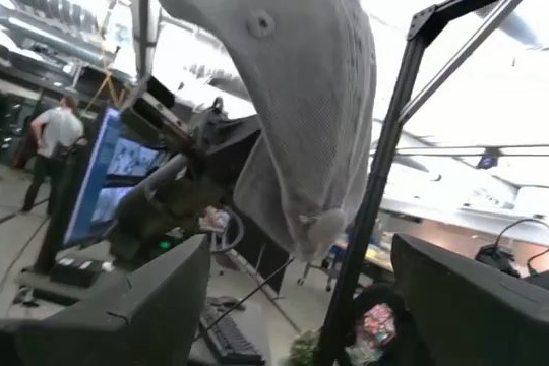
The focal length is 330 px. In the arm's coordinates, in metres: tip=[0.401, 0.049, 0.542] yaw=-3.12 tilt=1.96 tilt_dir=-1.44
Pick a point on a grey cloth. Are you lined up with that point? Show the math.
Grey cloth: at (310, 90)
Spot straight below the gripper: (297, 243)
Gap right in the picture ≈ -0.008 m (measured in the arm's xy plane; from this camera angle, the point appears right of the landing spot)
Gap up in the picture ≈ 0.002 m
Picture right, in the arm's axes = (cos(yaw), sin(yaw)) = (cos(-3.12), sin(-3.12)) = (-1.000, -0.022)
Picture up, in the arm's axes = (-sin(yaw), cos(yaw)) = (0.022, -1.000)
Move = gap right * picture right + gap up * picture up = -0.008 * (-1.000, -0.022) + 0.002 * (0.022, -1.000) = (0.008, -0.002) m
Goal = tip + move = (0.401, 0.049) + (0.008, -0.002) = (0.409, 0.047) m
Length of the move = sqrt(0.008^2 + (-0.002)^2) = 0.008 m
Lined up (within 0.02 m)? 0.008 < 0.02, so yes
